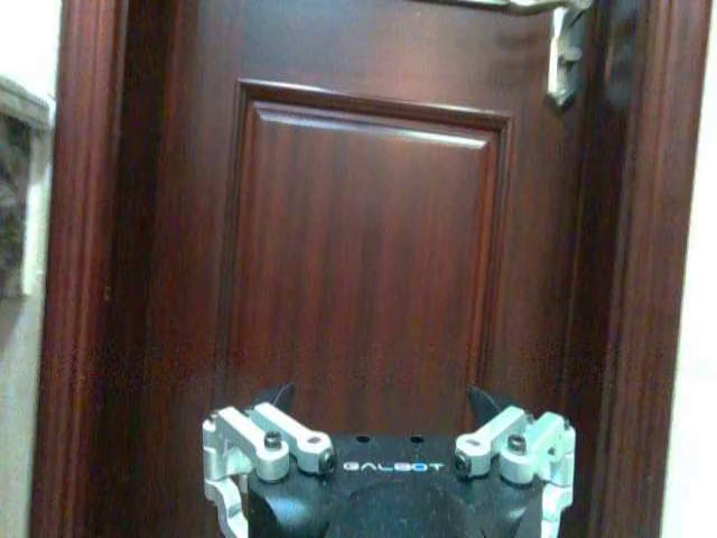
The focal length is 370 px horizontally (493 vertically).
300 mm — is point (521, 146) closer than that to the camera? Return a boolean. False
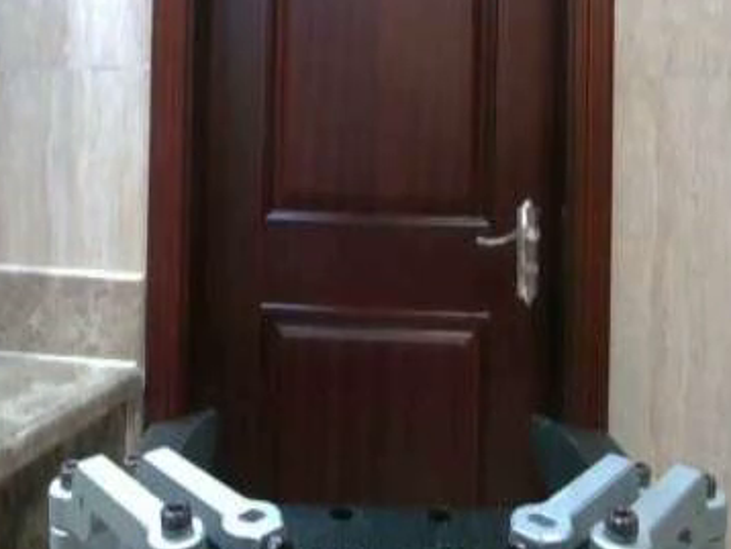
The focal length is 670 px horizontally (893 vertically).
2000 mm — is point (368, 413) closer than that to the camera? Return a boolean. True
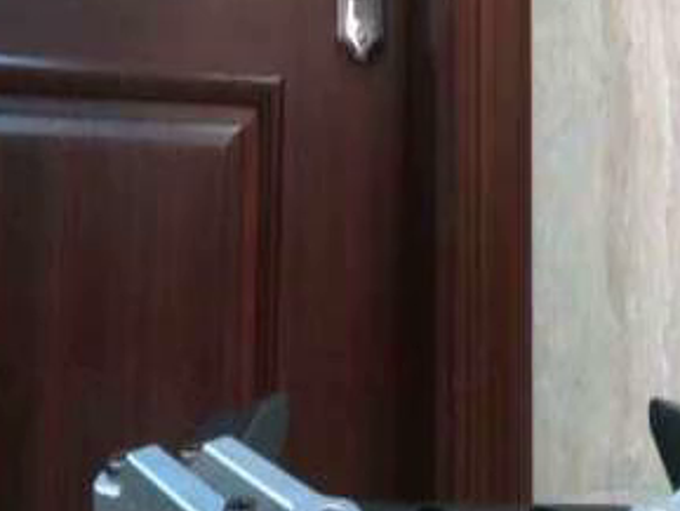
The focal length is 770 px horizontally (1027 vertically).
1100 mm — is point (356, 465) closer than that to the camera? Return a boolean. True
